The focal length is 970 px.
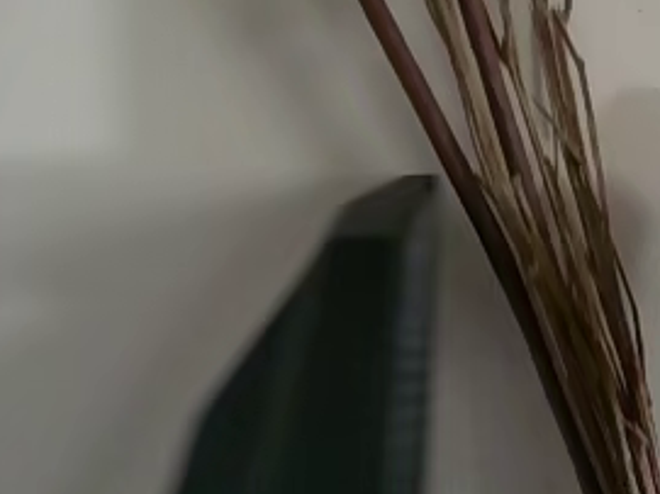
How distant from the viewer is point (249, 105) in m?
0.112

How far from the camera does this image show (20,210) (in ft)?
0.362

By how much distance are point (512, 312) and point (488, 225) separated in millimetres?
11

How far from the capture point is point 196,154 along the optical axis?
0.350ft

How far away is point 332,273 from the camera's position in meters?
0.083

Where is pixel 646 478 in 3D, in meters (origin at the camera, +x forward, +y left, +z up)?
(0.094, -0.031, -0.023)

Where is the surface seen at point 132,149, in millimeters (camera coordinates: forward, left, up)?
(108, 21, 11)

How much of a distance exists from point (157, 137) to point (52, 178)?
0.013m

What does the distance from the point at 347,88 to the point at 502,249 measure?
0.028 meters

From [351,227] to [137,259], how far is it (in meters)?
0.029

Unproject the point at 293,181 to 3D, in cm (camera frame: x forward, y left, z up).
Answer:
(11.1, 0.4, 0.8)

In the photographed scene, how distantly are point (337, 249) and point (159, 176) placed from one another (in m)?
0.029

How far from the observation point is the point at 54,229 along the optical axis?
0.110 metres

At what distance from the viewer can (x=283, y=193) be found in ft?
0.358

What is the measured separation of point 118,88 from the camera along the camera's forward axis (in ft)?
0.355

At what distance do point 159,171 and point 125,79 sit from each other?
0.036 feet

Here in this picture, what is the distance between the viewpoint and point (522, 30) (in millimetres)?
109

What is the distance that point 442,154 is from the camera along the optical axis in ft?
0.344
